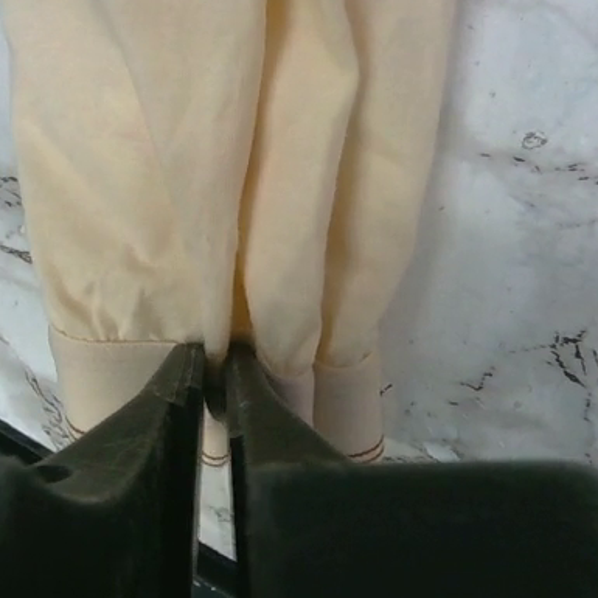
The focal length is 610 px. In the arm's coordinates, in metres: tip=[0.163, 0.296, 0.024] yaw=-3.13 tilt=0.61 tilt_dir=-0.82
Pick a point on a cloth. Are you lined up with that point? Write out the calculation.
Cloth: at (230, 67)
Spot straight below the gripper: (241, 334)
Error right in the image: about 0.009 m
Error up in the image: about 0.069 m
Image right, in the arm's axes = (cos(yaw), sin(yaw)) = (cos(-3.13), sin(-3.13)) = (-1.000, -0.012)
Image up, in the arm's axes = (-sin(yaw), cos(yaw)) = (0.012, -1.000)
Move = error right * image right + error up * image up = 0.009 * (-1.000, -0.012) + 0.069 * (0.012, -1.000) = (-0.008, -0.069) m
Target = tip + move = (0.163, 0.296) + (-0.008, -0.069) = (0.155, 0.227) m
Length of the move = sqrt((-0.008)^2 + (-0.069)^2) = 0.069 m
Lined up (within 0.02 m)? 0.069 >= 0.02, so no
